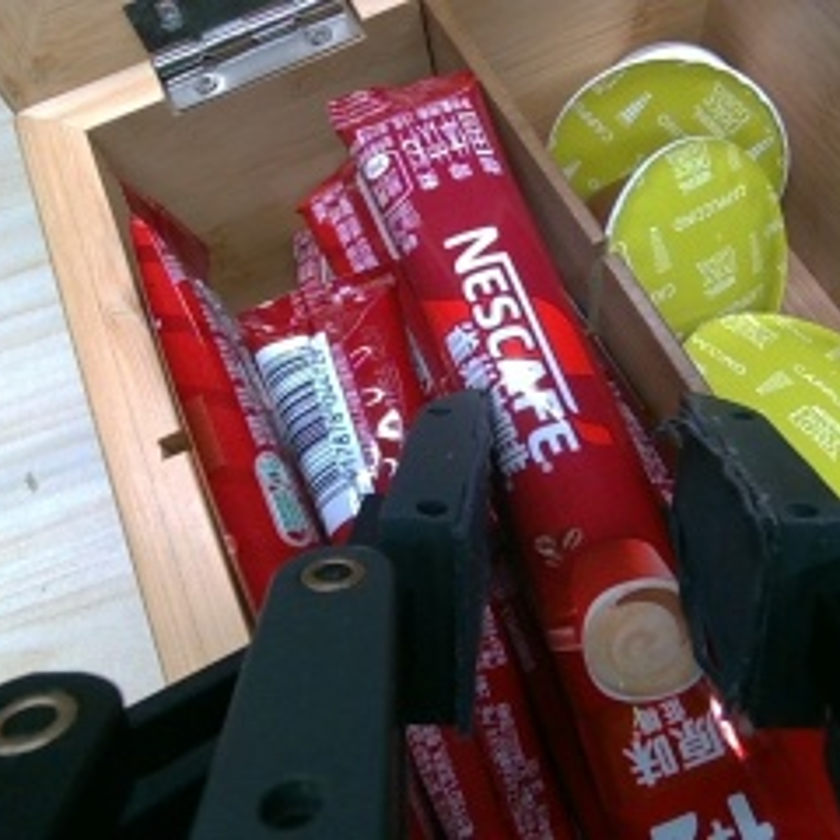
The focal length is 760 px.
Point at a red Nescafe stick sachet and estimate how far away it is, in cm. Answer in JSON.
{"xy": [586, 516], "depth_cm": 9.0}
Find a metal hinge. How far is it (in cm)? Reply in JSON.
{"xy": [218, 43], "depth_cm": 14.4}
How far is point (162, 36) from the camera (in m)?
0.142
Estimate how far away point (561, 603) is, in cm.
9.5
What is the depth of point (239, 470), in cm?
9.9
